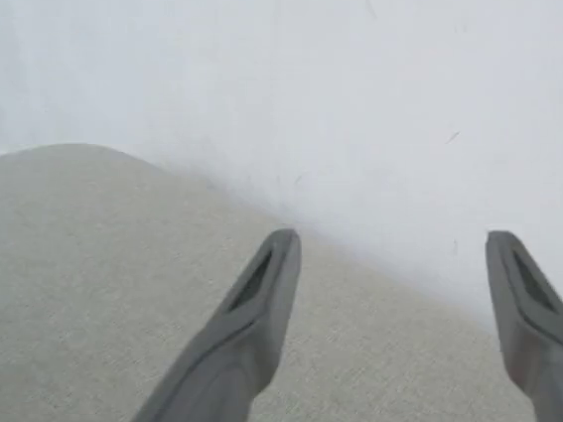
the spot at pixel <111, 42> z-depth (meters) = 0.771
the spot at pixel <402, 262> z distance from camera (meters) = 0.580
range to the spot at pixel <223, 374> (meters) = 0.077
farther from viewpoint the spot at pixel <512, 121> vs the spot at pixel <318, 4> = spot at pixel <318, 4>
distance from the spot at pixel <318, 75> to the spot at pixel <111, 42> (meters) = 0.377
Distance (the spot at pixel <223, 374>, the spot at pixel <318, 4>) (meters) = 0.492
